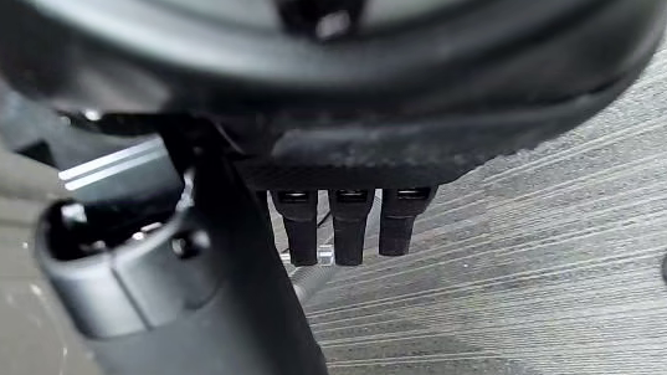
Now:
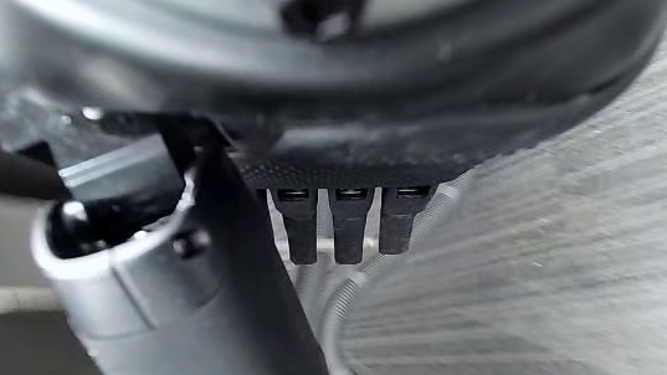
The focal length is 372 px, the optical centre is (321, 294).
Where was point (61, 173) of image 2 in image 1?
on the gripper
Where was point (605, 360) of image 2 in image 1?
[531, 357]
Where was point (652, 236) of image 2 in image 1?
[569, 237]
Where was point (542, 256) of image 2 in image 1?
[468, 257]
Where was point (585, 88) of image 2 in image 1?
on the gripper
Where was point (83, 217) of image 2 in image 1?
on the gripper
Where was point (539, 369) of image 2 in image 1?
[472, 368]
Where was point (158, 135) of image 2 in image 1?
on the gripper
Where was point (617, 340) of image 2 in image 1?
[541, 338]
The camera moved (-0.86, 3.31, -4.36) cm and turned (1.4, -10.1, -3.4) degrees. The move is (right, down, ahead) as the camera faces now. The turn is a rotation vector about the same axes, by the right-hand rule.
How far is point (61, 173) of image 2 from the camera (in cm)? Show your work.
Same point in image 1: it moves with the camera, so can't triangulate
Estimated depth ≈ 5.2 cm
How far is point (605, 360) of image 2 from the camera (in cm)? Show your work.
Same point in image 1: (531, 357)
Lens distortion: small
Corrected for the turn = (531, 357) rotated by (-1.4, 10.1, 3.4) degrees = (624, 391)
Disparity in y = 391 - 360 = 31 px
Pixels from centre = 391 - 294 = 97 px
Depth = (focal length × move down - pixels from centre × move ahead) / disparity = (372 × 3.31 - 97 × (-4.36)) / 31 = (1231.32 - (-422.92)) / 31 = 1654.24 / 31 = 53.4 cm
